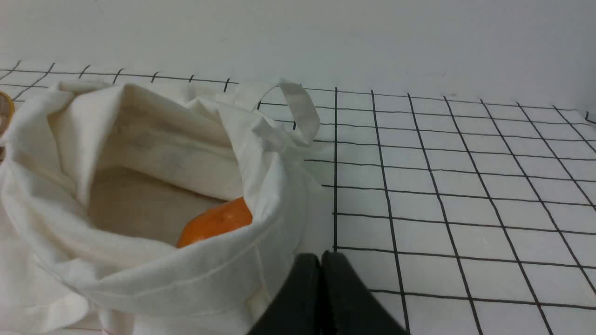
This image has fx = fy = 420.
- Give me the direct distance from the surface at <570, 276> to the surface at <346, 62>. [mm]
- around 378mm
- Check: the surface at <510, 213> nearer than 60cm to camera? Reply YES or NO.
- YES
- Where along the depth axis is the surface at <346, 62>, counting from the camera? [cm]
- around 59.5cm
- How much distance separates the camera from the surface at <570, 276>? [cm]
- around 34.9cm
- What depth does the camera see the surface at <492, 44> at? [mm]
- around 574mm
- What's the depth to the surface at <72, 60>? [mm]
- around 609mm
